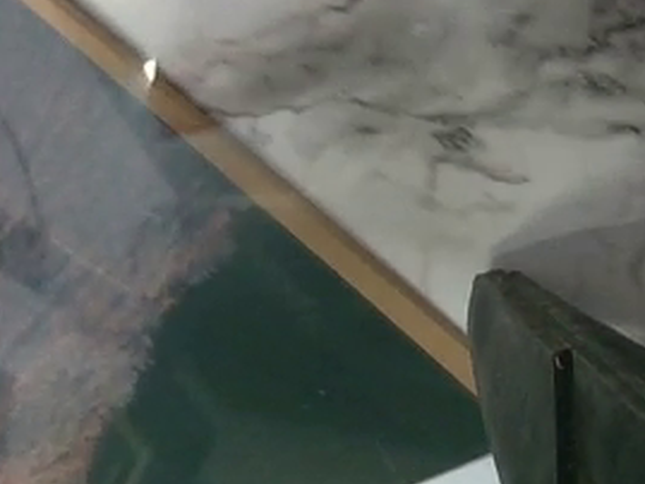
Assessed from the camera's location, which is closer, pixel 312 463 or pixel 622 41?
pixel 622 41

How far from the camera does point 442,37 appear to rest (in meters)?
0.127

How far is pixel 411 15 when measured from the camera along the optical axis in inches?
4.98

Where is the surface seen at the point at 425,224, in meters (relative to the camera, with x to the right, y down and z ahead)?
(0.016, -0.003, 0.151)

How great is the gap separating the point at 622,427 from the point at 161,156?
9.7 cm

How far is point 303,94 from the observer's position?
0.144 m

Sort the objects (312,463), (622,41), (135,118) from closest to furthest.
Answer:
(622,41), (135,118), (312,463)

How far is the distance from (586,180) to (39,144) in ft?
0.332

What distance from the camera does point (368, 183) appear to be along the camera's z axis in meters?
0.150

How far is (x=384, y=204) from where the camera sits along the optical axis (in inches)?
5.99

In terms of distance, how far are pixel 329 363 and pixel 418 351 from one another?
0.021 metres

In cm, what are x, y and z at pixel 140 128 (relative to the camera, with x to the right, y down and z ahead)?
(-3.2, -2.0, 16.1)

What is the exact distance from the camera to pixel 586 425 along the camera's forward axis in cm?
10.2

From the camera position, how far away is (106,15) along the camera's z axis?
5.93 inches

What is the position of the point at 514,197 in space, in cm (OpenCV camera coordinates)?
(2.8, -0.7, 14.0)

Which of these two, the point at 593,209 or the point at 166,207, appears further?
the point at 166,207

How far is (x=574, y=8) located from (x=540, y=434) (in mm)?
53

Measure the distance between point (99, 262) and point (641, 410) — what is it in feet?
0.424

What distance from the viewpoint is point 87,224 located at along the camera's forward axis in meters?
0.187

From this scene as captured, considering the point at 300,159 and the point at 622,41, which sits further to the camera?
the point at 300,159

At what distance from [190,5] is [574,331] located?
2.91 inches

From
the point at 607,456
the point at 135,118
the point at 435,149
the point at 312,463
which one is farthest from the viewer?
the point at 312,463

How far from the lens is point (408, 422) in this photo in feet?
0.606
